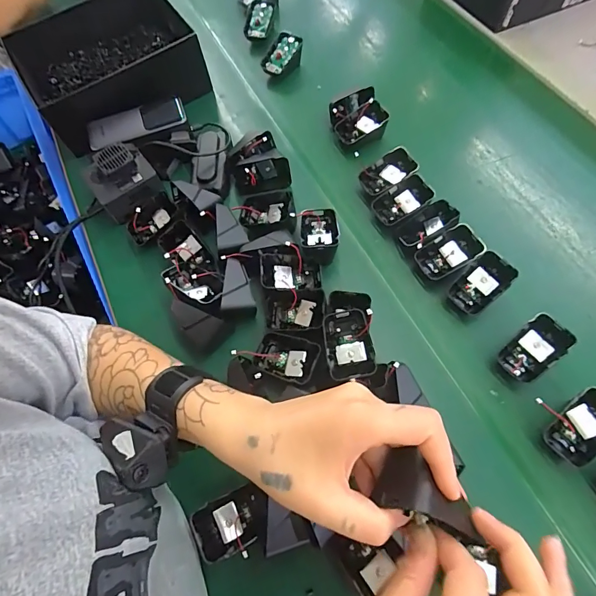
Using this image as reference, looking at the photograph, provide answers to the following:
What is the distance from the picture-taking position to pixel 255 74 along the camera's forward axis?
64.4 centimetres

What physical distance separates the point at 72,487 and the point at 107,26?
692 millimetres

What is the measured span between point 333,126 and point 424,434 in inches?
18.40

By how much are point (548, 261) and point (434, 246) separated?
0.461 ft

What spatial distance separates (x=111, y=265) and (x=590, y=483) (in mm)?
561

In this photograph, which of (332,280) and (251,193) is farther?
(251,193)

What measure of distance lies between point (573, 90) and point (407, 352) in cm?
50.2

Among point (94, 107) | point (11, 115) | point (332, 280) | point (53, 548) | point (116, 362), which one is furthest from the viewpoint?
point (11, 115)

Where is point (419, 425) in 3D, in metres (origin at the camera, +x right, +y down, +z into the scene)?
(0.065, 0.068, 0.209)

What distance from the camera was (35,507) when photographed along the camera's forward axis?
18.9 centimetres

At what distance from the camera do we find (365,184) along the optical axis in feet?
1.69

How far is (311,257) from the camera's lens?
17.45 inches

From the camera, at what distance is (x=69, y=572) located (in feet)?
0.62

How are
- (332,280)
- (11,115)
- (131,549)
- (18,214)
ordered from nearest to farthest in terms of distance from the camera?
(131,549), (332,280), (18,214), (11,115)

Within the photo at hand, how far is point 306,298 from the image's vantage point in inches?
16.67

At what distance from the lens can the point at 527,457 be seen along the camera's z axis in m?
0.37

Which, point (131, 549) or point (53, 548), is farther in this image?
point (131, 549)

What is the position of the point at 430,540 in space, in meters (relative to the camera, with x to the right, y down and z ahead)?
(0.075, 0.138, 0.221)

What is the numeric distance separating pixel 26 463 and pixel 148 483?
3.05 inches

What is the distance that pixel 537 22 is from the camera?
66.9cm

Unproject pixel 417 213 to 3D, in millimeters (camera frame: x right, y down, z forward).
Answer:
(147, -103, 477)

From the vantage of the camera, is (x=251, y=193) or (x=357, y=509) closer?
(x=357, y=509)

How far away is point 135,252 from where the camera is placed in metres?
0.48
